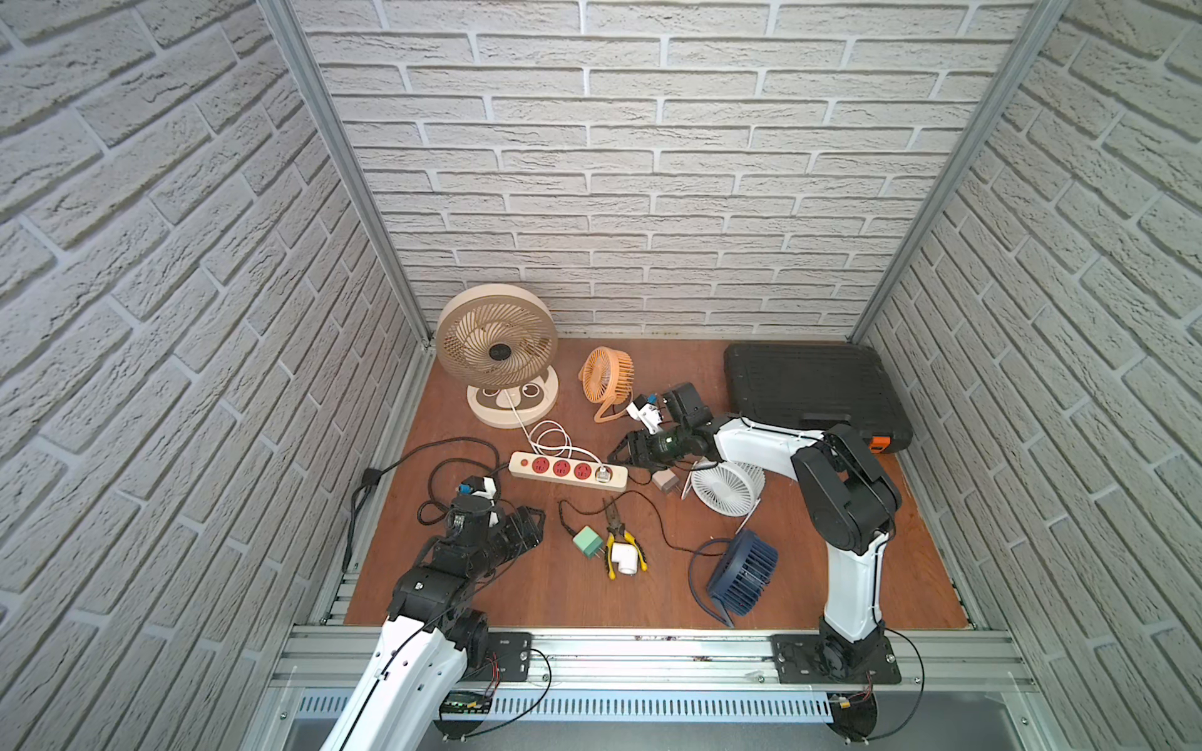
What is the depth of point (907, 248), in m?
1.018
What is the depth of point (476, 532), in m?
0.623
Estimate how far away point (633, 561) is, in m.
0.836
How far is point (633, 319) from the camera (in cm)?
122.6
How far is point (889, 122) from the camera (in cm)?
84.7
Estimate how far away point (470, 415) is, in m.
1.058
